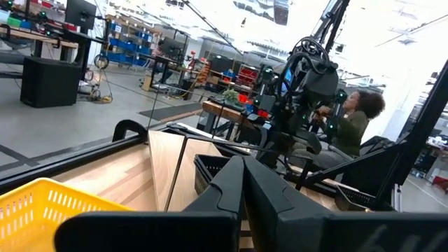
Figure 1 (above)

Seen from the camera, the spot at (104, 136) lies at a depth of 2.59 m.
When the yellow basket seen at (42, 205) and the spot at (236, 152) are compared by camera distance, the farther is the spot at (236, 152).
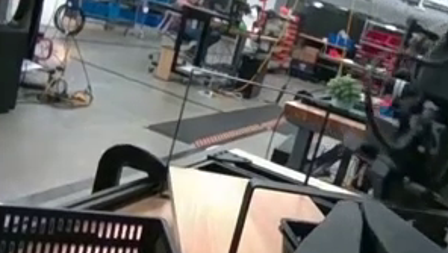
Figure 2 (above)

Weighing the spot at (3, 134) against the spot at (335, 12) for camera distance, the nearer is the spot at (3, 134).
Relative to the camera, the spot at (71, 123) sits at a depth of 3.67 m.
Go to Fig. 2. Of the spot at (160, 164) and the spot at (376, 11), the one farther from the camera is the spot at (376, 11).
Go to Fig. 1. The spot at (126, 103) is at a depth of 4.01 m.
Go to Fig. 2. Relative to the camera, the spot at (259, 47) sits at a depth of 5.08 m.
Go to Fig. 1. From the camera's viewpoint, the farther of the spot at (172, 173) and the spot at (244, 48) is the spot at (244, 48).
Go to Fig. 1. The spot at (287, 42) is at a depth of 4.54 m.
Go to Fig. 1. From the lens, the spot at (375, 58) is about 4.11 m away.
